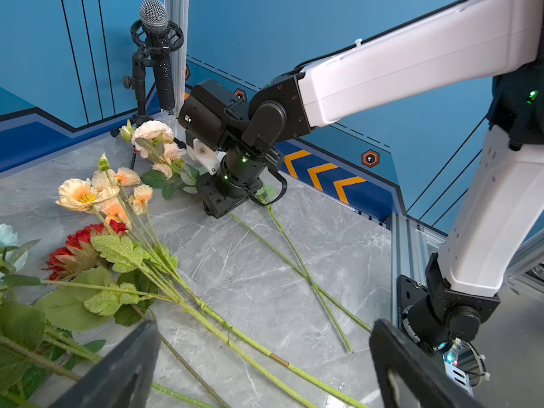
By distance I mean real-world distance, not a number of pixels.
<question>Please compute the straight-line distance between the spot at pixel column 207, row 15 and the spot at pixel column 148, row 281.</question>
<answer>61.8 cm</answer>
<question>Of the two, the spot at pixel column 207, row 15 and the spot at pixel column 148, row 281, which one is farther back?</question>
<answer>the spot at pixel column 207, row 15</answer>
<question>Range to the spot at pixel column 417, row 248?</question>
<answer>58.6 cm</answer>
